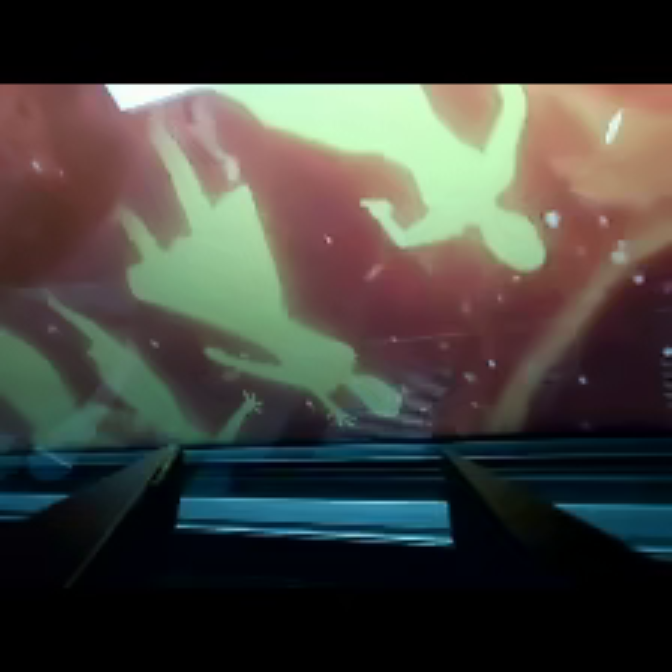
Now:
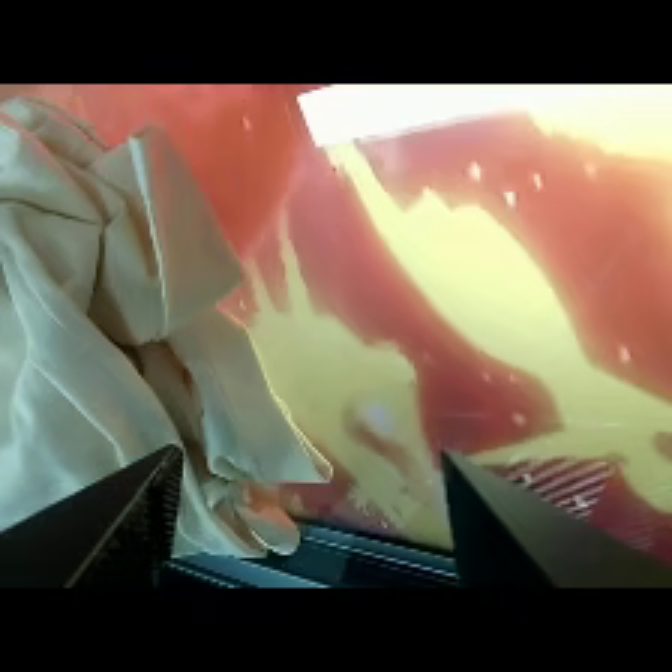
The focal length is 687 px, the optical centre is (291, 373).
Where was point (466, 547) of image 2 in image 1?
on the gripper
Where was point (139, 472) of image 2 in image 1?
on the gripper
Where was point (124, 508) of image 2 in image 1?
on the gripper
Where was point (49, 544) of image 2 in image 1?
on the gripper
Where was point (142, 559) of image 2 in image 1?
on the gripper
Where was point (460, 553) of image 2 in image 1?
on the gripper
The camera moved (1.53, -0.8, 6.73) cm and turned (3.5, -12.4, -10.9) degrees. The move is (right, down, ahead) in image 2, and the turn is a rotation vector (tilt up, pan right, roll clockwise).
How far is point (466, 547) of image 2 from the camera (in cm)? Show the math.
In image 1: it moves with the camera, so can't triangulate
Depth by eye ≈ 14.8 cm
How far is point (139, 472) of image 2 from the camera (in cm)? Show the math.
In image 1: it moves with the camera, so can't triangulate
Depth by eye ≈ 14.6 cm
